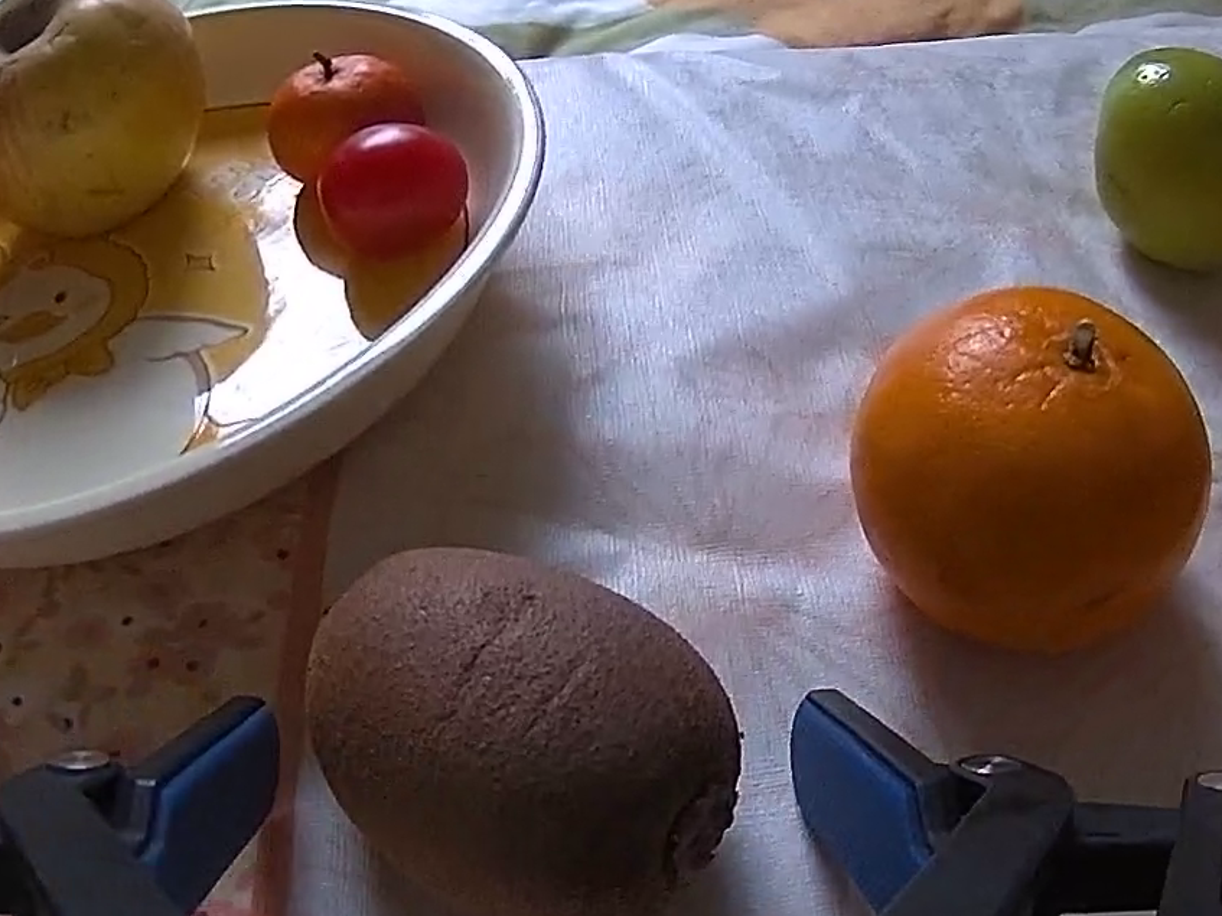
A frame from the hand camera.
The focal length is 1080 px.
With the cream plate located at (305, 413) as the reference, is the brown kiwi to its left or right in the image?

Right.

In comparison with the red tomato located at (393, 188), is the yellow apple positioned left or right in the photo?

Left.

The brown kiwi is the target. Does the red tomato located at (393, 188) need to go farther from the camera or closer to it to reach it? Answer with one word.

Closer.

